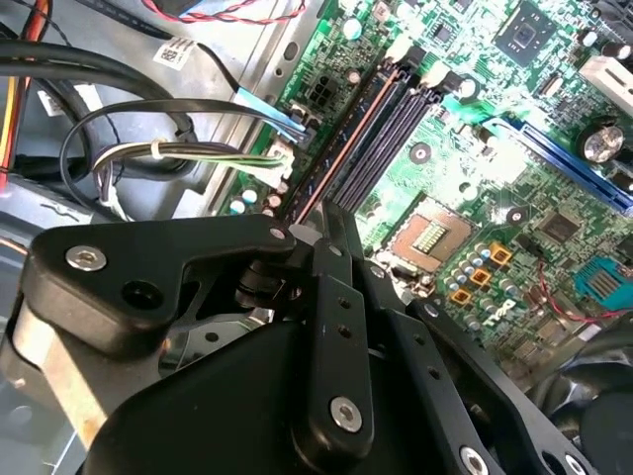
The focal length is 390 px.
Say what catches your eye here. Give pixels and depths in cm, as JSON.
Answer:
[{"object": "ram", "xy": [341, 148], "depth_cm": 18.1}]

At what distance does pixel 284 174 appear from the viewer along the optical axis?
195 millimetres

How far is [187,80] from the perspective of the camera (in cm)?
20.5

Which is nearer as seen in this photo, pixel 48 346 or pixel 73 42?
pixel 48 346

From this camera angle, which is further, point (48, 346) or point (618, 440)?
point (618, 440)

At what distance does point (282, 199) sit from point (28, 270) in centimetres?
15.7

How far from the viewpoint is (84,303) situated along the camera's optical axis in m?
0.06

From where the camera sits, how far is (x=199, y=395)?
62 mm

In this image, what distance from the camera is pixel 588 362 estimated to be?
222 millimetres

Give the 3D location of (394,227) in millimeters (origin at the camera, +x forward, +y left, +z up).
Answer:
(237, -48, 6)

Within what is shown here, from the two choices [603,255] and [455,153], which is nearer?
[455,153]

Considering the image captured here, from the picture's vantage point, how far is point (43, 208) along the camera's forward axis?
176 millimetres

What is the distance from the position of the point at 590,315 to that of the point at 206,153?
9.62 inches

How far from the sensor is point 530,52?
0.625ft

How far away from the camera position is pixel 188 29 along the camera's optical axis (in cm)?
19.1

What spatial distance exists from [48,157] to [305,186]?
13.6 cm

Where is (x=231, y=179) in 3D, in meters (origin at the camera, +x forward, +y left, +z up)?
(0.224, 0.048, 0.033)

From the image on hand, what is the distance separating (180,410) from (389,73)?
16.3 centimetres
